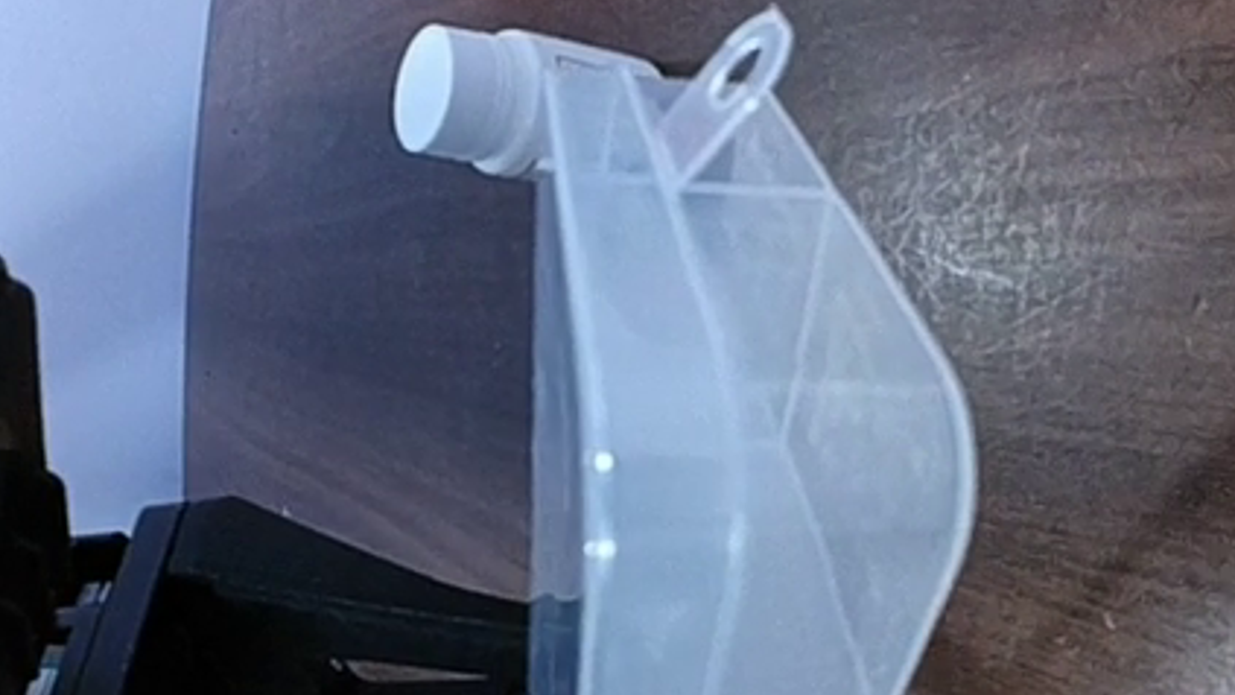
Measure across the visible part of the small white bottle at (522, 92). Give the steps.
Physical size ≈ 3.3 cm
Opposite edges: (502, 177), (537, 35)
Size in pixels = √((537 - 502)² + (177 - 35)²) = 146 px
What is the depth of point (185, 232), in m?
0.641
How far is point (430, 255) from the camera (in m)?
0.328
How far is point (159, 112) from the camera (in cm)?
61.8
